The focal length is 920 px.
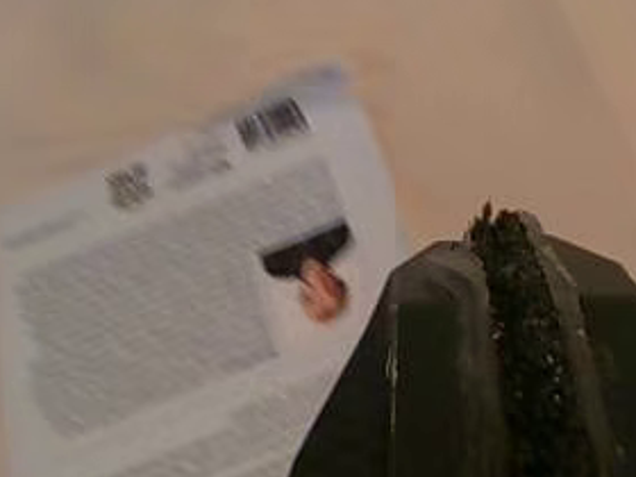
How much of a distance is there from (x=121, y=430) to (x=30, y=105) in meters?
0.132

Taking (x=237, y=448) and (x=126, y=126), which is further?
(x=126, y=126)

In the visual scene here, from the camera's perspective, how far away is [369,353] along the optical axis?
0.255 feet

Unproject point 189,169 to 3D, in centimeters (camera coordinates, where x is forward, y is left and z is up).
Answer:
(29.8, 4.1, 2.2)

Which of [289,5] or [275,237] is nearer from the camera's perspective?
[275,237]

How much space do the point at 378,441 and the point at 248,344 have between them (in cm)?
19.7

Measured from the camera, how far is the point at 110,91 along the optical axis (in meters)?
0.328

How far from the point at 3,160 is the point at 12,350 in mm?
75

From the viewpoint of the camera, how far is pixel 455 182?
0.281 metres

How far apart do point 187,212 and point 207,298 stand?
0.105ft

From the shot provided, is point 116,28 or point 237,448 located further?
point 116,28

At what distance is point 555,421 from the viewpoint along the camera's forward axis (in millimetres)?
66

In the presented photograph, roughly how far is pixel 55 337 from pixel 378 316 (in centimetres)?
21.5

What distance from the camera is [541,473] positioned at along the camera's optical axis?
64 mm

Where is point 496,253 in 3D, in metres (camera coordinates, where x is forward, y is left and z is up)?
(0.088, -0.017, -0.001)

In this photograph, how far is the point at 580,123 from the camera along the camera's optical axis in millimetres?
285

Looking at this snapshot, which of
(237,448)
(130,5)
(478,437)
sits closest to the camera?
(478,437)

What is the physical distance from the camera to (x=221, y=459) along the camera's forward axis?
0.248 m

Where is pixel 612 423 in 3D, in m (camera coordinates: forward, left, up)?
(0.065, -0.021, -0.013)

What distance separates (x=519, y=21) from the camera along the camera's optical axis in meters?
0.312

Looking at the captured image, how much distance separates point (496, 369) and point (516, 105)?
0.763 feet

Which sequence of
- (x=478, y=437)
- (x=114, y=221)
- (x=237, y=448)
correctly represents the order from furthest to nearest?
(x=114, y=221) → (x=237, y=448) → (x=478, y=437)

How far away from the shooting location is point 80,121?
0.324 metres
